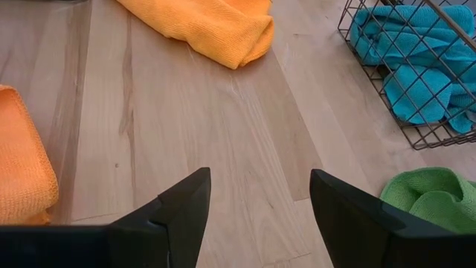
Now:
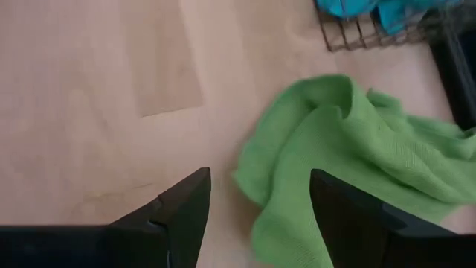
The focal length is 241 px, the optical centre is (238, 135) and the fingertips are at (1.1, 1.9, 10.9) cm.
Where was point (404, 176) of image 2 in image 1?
out of view
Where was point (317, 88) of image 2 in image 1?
[420, 177]
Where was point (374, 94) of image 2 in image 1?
[469, 183]
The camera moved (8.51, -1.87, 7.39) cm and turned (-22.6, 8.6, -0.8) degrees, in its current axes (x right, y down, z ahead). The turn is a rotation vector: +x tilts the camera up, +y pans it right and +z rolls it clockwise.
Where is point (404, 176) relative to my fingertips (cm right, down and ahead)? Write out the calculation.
In image 1: out of view, so can't triangulate
Depth by eye ≈ 18.4 cm
Right of the camera = (x - centre x) · depth / focal length = (404 - 238) · 18.4 / 241 = 12.7 cm
Down from the camera = (y - centre y) · depth / focal length = (176 - 135) · 18.4 / 241 = 3.1 cm
Offset = (right, down, depth) - fingertips = (12.7, 3.1, 18.4) - (1.1, 1.9, 10.9) = (11.6, 1.2, 7.5) cm
Between the fingers? no
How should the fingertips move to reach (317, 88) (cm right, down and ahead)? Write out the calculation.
In image 1: (420, 177)
Lens distortion: small
Without the rotation = (420, 177) rotated by (22.6, -8.6, 0.8) degrees = (370, 83)
Shift in x = 370 - 317 = 53 px
Pixels from centre = 370 - 238 = 132 px
Depth = (focal length · move right - pixels from centre · move ahead) / shift = (241 · 8.51 - 132 · 7.39) / 53 = (2050.91 - 975.48) / 53 = 1075.43 / 53 = 20.3 cm
Right of the camera = (x - centre x) · depth / focal length = (317 - 238) · 20.3 / 241 = 6.7 cm
Down from the camera = (y - centre y) · depth / focal length = (88 - 135) · 20.3 / 241 = -4.0 cm
Offset = (right, down, depth) - fingertips = (6.7, -4.0, 20.3) - (1.1, 1.9, 10.9) = (5.6, -5.9, 9.4) cm
Between the fingers? no
